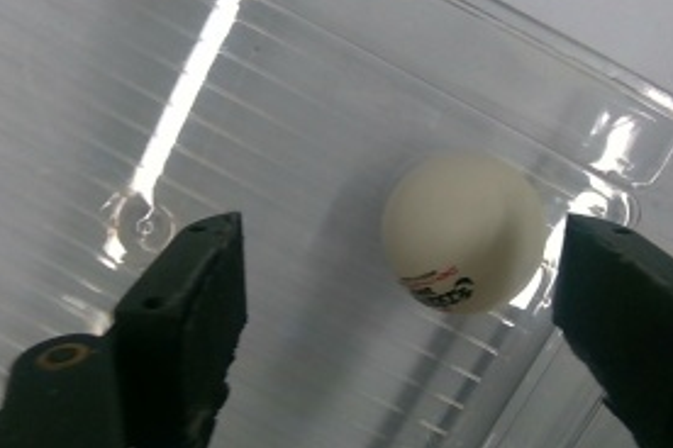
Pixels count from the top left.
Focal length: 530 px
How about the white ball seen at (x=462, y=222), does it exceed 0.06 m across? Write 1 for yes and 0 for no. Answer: 0
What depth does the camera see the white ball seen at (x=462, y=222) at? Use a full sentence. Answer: From where the picture was taken, the white ball seen at (x=462, y=222) is about 9.6 cm away.
